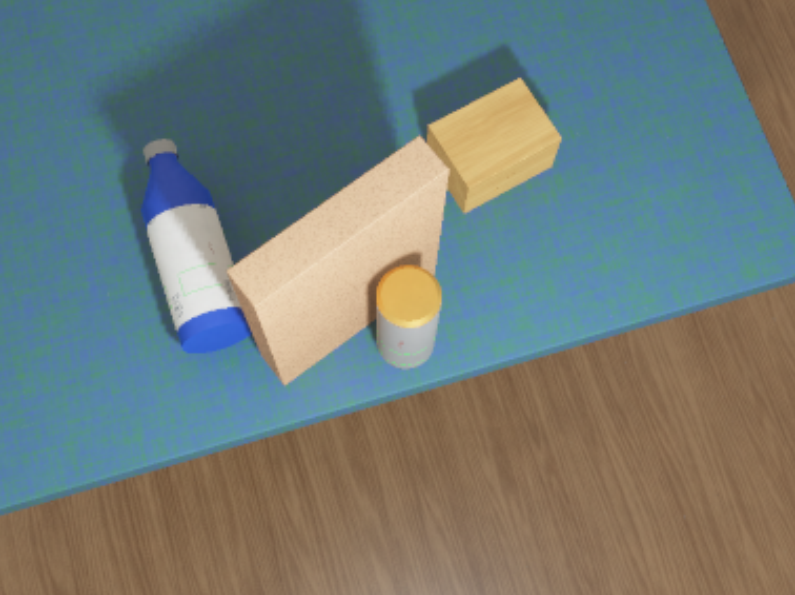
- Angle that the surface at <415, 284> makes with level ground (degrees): 1
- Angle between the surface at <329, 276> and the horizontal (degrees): 90
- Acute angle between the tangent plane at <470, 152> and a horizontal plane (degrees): 0
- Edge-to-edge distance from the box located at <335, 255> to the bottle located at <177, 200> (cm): 2
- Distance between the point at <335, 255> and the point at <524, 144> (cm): 29
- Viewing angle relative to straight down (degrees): 19
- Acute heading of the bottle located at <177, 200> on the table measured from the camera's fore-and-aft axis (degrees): 21
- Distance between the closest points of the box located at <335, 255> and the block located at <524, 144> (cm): 6
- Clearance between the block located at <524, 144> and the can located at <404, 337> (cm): 11
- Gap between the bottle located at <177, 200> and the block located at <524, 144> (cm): 21
